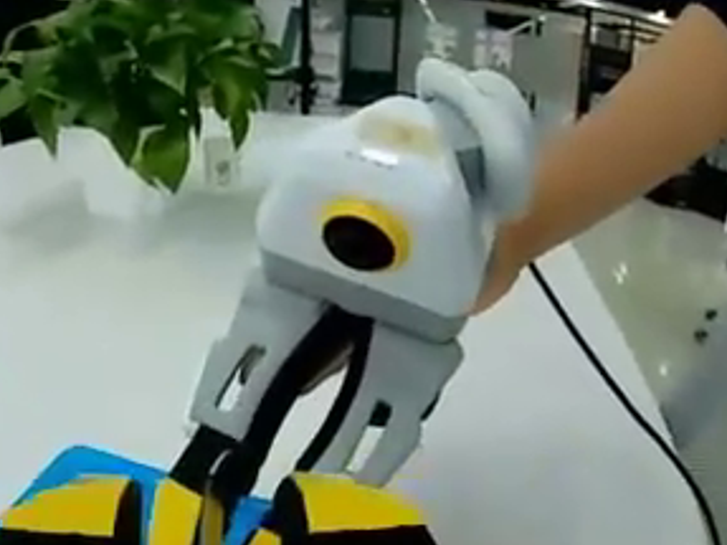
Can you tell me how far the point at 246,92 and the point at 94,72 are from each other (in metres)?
0.182

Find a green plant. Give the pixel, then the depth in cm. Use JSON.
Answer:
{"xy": [132, 72], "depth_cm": 51.8}

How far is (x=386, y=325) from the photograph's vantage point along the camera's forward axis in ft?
0.621

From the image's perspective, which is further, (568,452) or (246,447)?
(568,452)

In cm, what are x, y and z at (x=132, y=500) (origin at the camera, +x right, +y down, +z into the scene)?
(-4.3, 4.6, 9.2)

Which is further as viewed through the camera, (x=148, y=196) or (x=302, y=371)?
(x=148, y=196)

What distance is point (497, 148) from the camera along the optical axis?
6.15 inches

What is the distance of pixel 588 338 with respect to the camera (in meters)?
0.497

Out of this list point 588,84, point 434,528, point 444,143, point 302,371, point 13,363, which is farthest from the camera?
point 588,84

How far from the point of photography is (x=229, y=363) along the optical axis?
0.181 m

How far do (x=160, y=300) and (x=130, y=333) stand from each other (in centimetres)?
6.5

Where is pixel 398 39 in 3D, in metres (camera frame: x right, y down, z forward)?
(0.471, -2.360, 5.186)

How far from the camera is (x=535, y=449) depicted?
1.128ft

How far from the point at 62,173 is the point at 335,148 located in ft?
2.832

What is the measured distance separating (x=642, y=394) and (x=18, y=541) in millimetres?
463

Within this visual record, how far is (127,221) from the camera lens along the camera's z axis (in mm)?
638

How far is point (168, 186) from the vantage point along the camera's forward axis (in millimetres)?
584

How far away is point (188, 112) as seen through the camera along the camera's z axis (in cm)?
57.1
